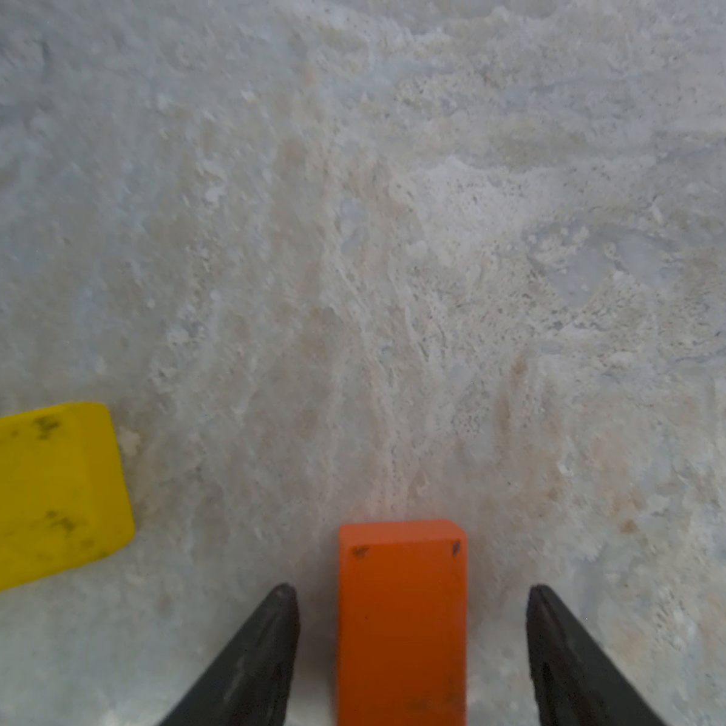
<question>sideways and vertical correction to aim the gripper at the orange block at <402, 631> in cm?</question>
<answer>0.3 centimetres to the left and 0.0 centimetres down.</answer>
<question>distance from camera to the orange block at <402, 631> in cm?</question>
<answer>9.0 centimetres or so.</answer>
